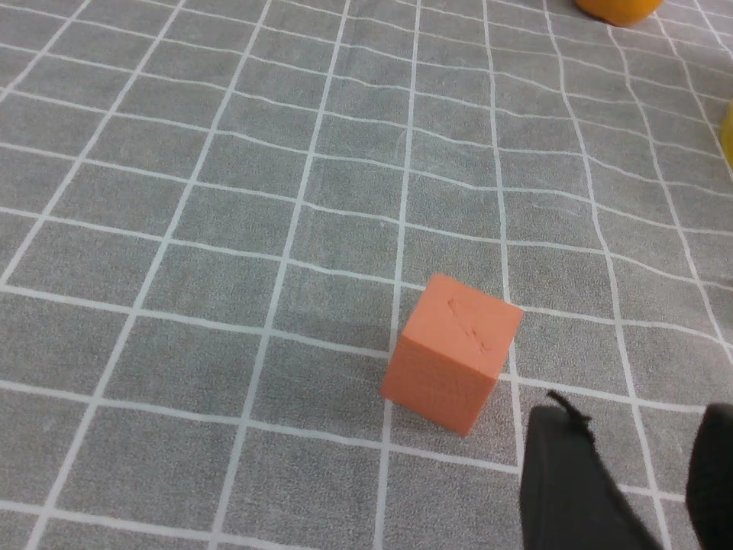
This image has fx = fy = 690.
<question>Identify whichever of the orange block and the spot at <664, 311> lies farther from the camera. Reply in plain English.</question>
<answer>The spot at <664, 311> is farther.</answer>
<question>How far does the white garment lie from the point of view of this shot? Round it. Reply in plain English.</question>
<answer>I don't see the white garment anywhere in the frame.</answer>
